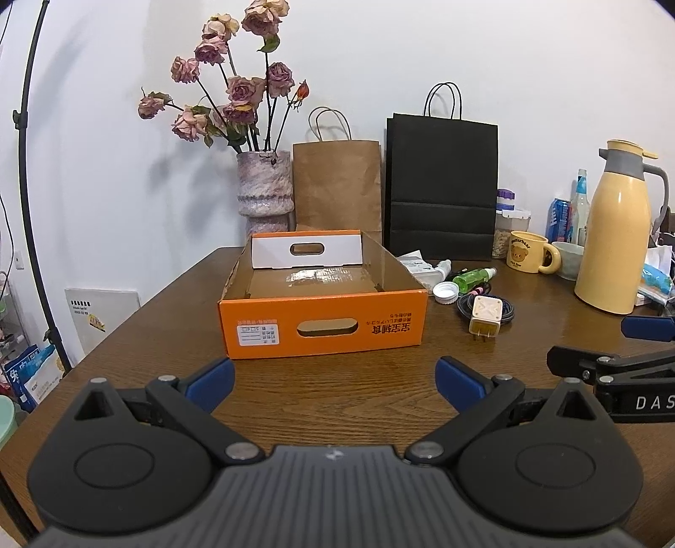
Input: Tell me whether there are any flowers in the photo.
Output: Yes, there are.
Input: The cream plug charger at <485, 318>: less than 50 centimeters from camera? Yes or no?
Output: yes
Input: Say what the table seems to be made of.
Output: Wood
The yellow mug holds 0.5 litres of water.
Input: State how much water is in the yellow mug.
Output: 0.5 litres
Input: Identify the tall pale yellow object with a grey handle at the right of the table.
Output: It is a jug, probably an insulated one for hot drinks.
